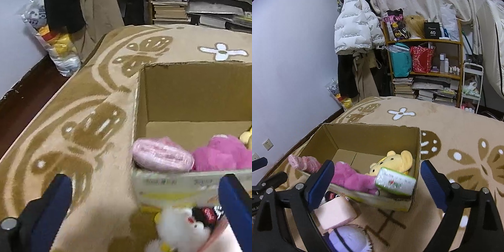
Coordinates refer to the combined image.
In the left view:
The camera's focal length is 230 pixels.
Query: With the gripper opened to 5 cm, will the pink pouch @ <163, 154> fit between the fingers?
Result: Yes
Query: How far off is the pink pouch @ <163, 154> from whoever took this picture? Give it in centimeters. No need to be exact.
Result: The pink pouch @ <163, 154> is at a depth of 15 cm.
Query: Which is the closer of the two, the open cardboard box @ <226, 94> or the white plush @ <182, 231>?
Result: Of the open cardboard box @ <226, 94> and the white plush @ <182, 231>, the shallower in depth is the white plush.
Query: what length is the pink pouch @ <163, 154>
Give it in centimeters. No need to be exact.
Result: The overall length of the pink pouch @ <163, 154> works out to 4 cm.
